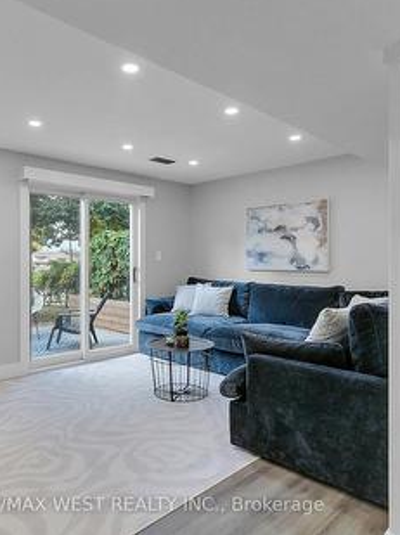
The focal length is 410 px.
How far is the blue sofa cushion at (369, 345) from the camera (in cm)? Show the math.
Opposite edges: (369, 303), (369, 374)
Actual size ≈ 35.8 cm
Apparent size = 374 − 303 = 71 px
Distance = focal length × actual size / apparent size = 410 × 35.8 / 71 = 206.7 cm
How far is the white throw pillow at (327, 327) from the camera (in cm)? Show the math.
Opposite edges: (310, 329), (348, 329)
Actual size ≈ 24.7 cm
Apparent size = 348 − 310 = 38 px
Distance = focal length × actual size / apparent size = 410 × 24.7 / 38 = 266.5 cm
